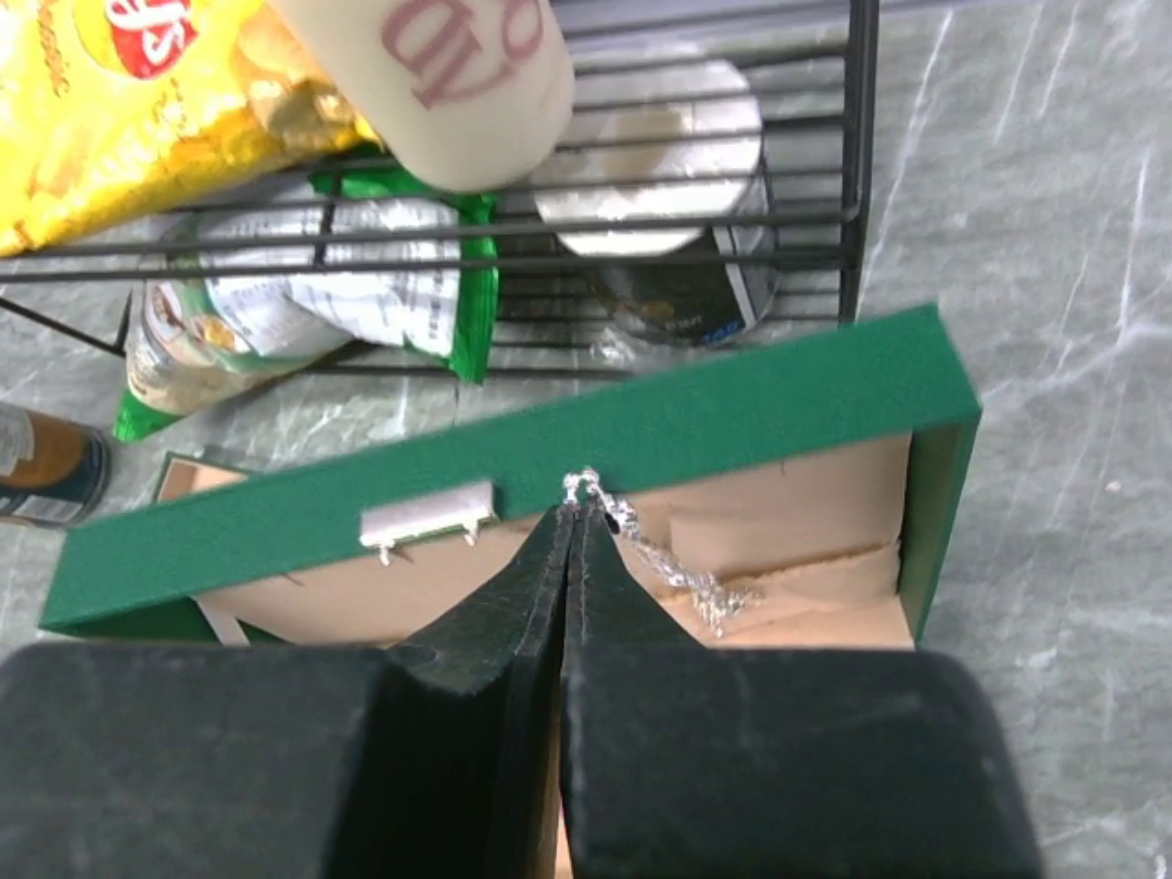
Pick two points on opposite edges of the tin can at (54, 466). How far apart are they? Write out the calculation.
True size ≈ 7.0 cm
Endpoints: (54, 418), (54, 526)
Apparent size = 526 − 418 = 108 px
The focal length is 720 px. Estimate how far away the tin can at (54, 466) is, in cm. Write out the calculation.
Distance = focal length × true size ÷ apparent size = 720 × 7.0 ÷ 108 = 46.7 cm
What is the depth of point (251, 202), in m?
0.334
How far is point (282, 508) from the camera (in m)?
0.173
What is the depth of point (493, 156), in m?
0.256
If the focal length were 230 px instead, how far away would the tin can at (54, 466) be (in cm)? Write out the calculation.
Distance = focal length × true size ÷ apparent size = 230 × 7.0 ÷ 108 = 14.9 cm
